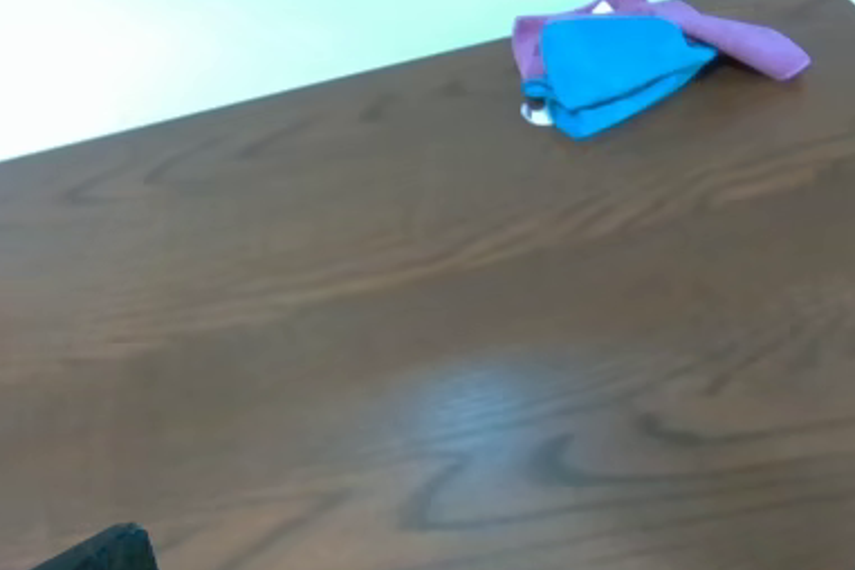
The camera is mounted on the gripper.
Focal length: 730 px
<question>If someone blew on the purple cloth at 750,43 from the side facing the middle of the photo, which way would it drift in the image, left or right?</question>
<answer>right</answer>
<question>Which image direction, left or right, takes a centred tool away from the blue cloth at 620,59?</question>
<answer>left</answer>
